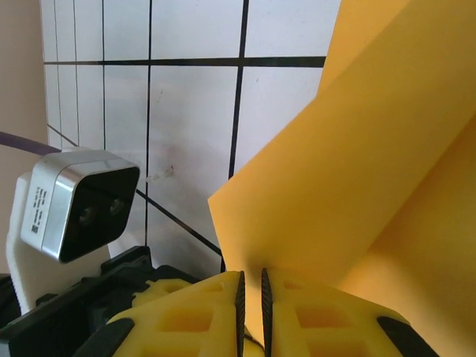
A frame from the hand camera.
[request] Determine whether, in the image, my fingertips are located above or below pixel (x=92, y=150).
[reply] below
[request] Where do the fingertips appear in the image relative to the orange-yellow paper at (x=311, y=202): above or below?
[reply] below
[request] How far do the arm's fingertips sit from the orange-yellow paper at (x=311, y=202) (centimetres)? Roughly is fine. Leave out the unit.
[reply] 3
